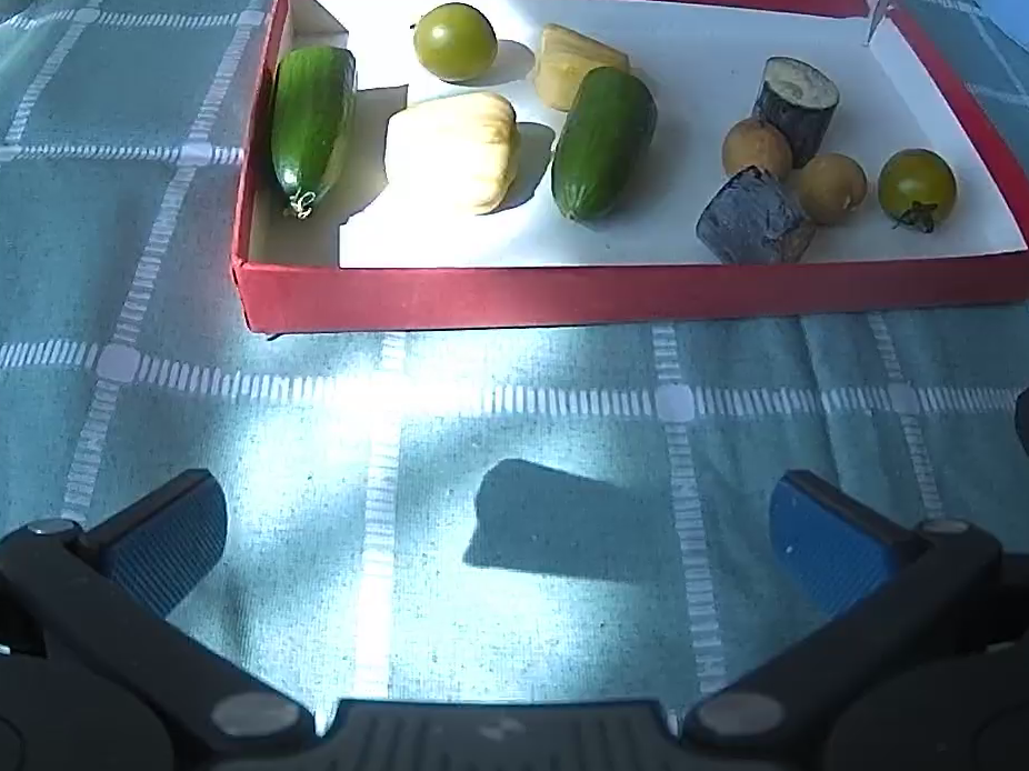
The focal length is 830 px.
Between the red box seen at 281,294 and the small cucumber seen at 312,83, the object deeper in the scene is the small cucumber.
The small cucumber seen at 312,83 is roughly 1.1 in across.
